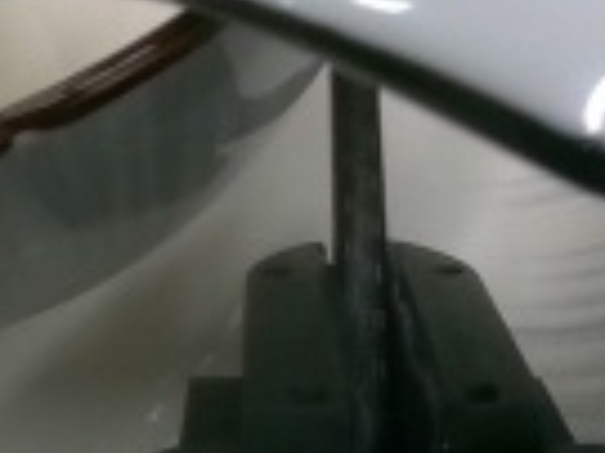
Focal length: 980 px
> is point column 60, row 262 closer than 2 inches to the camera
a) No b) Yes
a)
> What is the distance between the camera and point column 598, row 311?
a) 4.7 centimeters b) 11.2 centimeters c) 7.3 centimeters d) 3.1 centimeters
b)
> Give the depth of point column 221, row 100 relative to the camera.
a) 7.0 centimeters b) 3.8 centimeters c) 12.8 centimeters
a)
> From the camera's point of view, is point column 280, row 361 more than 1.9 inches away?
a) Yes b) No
a)
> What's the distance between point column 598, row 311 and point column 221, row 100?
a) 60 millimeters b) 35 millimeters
a)
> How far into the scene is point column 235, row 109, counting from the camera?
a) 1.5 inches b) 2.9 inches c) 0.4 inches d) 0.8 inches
b)
